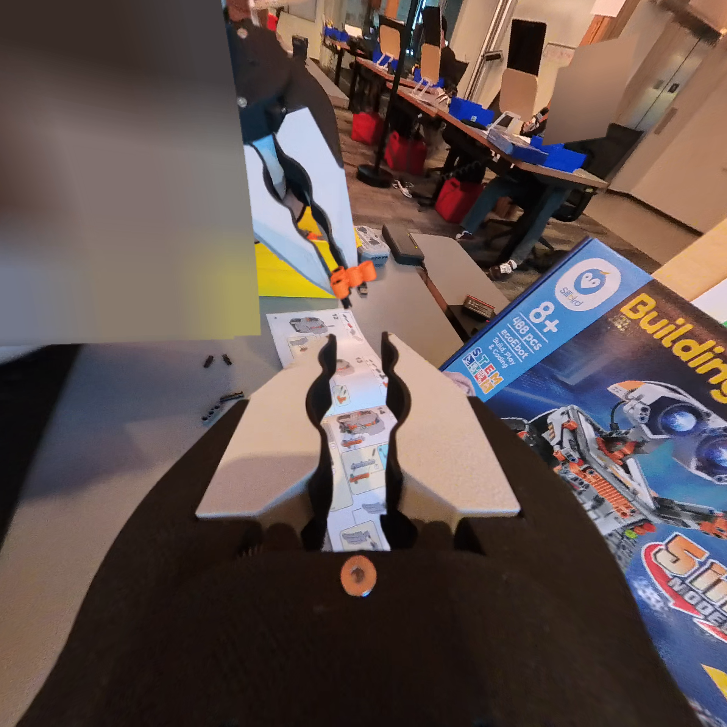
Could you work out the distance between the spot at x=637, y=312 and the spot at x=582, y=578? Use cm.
Estimated: 25.7 centimetres.
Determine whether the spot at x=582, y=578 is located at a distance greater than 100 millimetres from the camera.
no
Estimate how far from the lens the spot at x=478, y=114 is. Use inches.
Roughly 90.5 inches.
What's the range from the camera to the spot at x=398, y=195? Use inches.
Depth: 118.8 inches.
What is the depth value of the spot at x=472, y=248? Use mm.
The depth is 2576 millimetres.
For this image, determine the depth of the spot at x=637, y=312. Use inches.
The depth is 9.1 inches.
